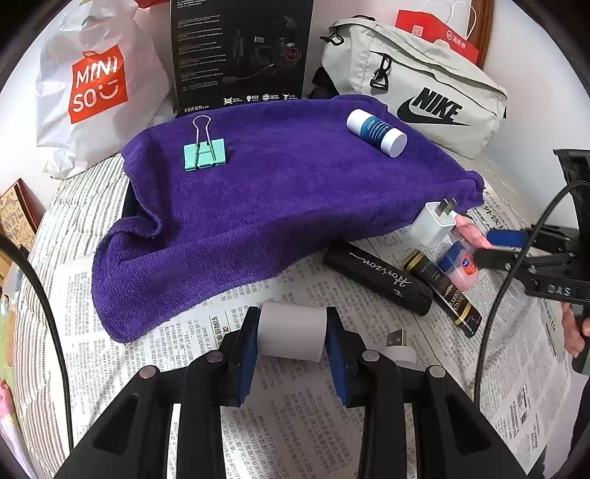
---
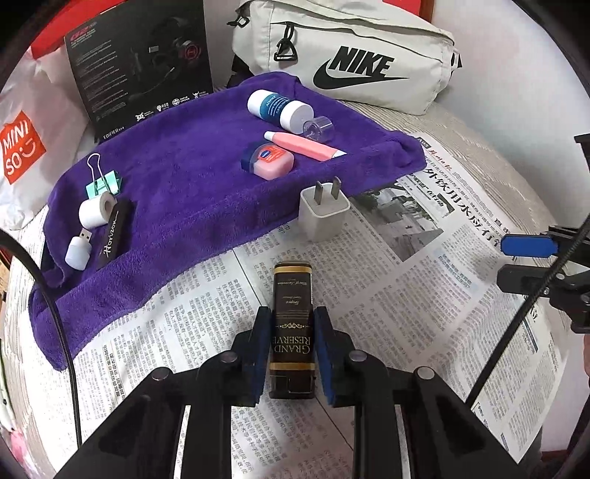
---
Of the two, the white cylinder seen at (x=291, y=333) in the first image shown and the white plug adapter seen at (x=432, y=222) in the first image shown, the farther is the white plug adapter.
